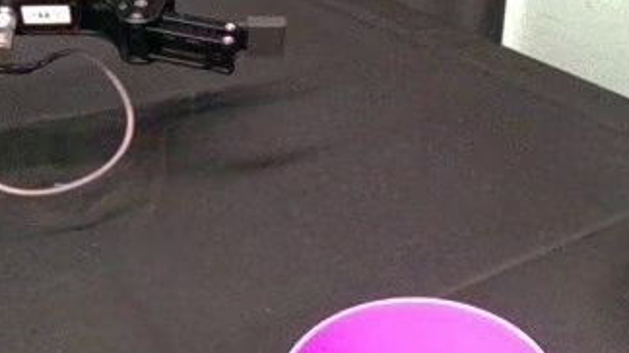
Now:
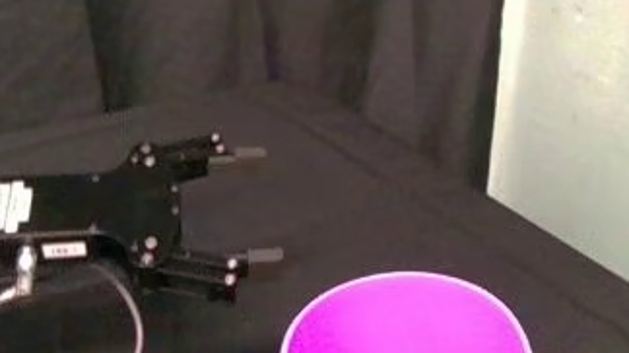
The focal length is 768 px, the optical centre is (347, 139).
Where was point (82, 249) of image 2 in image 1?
[66, 15]
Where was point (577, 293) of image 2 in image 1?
[601, 118]
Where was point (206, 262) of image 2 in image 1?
[202, 25]
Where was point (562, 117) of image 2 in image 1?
[575, 6]
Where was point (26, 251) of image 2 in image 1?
[3, 11]
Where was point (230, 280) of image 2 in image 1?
[227, 41]
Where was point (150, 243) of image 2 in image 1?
[140, 3]
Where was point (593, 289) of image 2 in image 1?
[617, 115]
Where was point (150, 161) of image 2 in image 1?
out of view
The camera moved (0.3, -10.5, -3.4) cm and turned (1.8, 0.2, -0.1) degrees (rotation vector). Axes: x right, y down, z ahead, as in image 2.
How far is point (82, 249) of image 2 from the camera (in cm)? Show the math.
Same point in image 1: (66, 15)
Lens distortion: small
With the camera's turn undone = (66, 15) rotated by (-1.8, -0.2, 0.1) degrees = (64, 39)
Parallax in y = 39 - 249 = -210 px
Pixels from centre = 39 - 139 = -100 px
Depth = (focal length * move down - pixels from centre * move ahead) / parallax = (768 * (-10.5) - (-100) * (-3.4)) / (-210) = (-8064 - 340) / (-210) = -8404 / (-210) = 40.0 cm
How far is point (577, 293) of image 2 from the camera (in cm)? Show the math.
Same point in image 1: (601, 118)
Lens distortion: small
With the camera's turn undone = (601, 118) rotated by (-1.8, -0.2, 0.1) degrees = (598, 143)
Parallax in y = 143 - 293 = -150 px
Pixels from centre = 143 - 139 = 4 px
Depth = (focal length * move down - pixels from centre * move ahead) / parallax = (768 * (-10.5) - 4 * (-3.4)) / (-150) = (-8064 - (-13.6)) / (-150) = -8050.4 / (-150) = 53.7 cm
